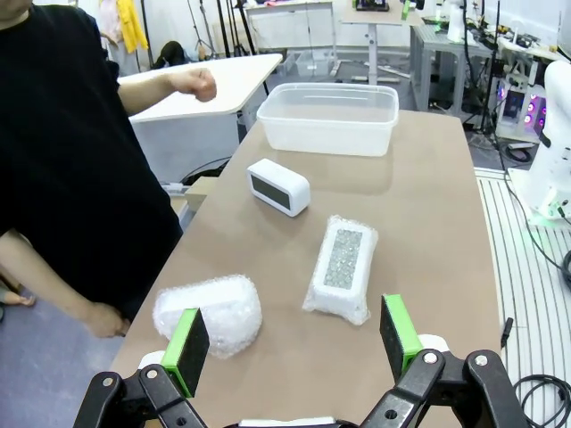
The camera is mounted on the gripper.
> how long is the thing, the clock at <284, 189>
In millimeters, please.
140mm
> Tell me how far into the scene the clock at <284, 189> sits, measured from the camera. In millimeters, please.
592mm
